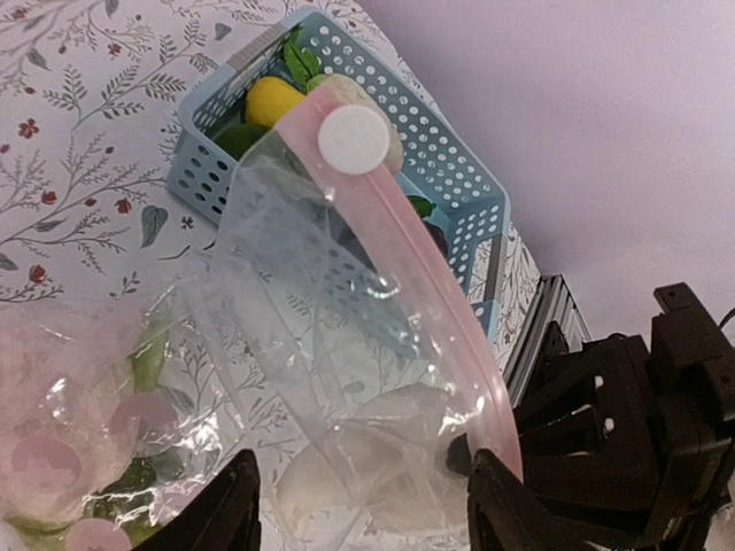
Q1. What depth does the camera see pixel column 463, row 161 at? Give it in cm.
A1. 39.5 centimetres from the camera.

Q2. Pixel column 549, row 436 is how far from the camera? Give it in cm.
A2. 13.9 centimetres, roughly.

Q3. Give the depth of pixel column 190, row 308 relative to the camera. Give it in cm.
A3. 24.9 centimetres from the camera.

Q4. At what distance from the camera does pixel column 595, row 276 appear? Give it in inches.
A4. Somewhere near 24.8 inches.

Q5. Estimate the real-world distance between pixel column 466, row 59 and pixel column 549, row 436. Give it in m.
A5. I get 0.555 metres.

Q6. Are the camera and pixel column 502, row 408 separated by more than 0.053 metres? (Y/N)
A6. Y

